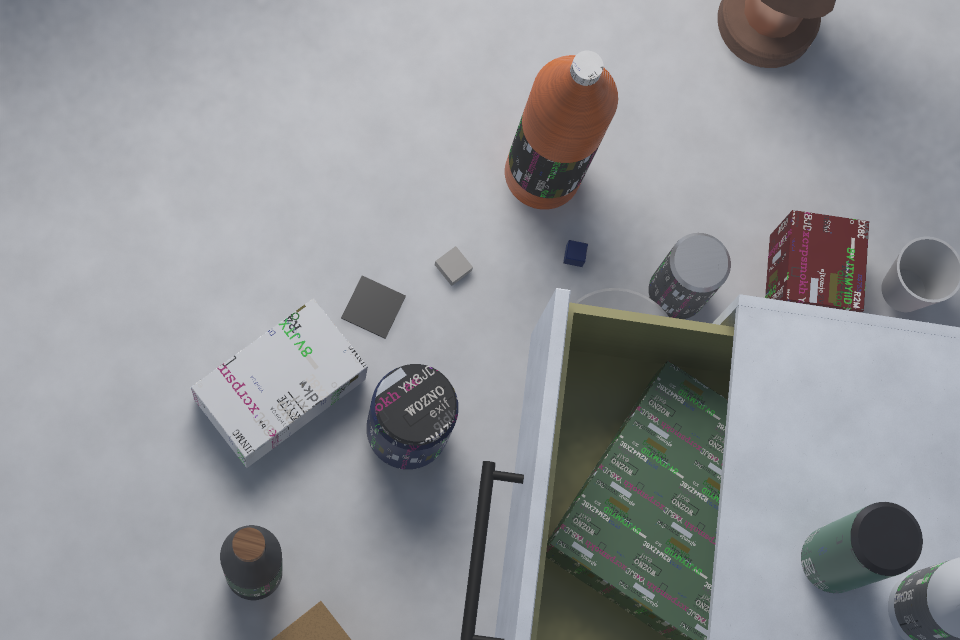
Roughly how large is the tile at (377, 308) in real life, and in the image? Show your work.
Physical size ≈ 5.4 cm
Edge pixels: (351, 296), (395, 317)
Apparent size = √((395 − 351)² + (317 − 296)²) = 49 px
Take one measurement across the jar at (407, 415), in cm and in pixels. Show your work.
Physical size ≈ 8.6 cm
Edge pixels: (371, 403), (452, 430)
Apparent size = √((452 − 371)² + (430 − 403)²) = 85 px
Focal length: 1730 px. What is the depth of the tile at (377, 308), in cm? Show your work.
Distance = focal length × physical size / apparent size = 1730 × 5.4 / 49 = 190.7 cm
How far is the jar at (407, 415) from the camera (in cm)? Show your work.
Distance = focal length × physical size / apparent size = 1730 × 8.6 / 85 = 175.0 cm
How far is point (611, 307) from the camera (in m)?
1.920
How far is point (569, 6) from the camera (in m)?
2.019
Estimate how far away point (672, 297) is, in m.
1.868
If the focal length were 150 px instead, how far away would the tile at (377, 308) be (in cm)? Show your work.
Distance = focal length × physical size / apparent size = 150 × 5.4 / 49 = 16.5 cm
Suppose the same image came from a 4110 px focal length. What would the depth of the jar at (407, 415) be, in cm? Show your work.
Distance = focal length × physical size / apparent size = 4110 × 8.6 / 85 = 415.8 cm
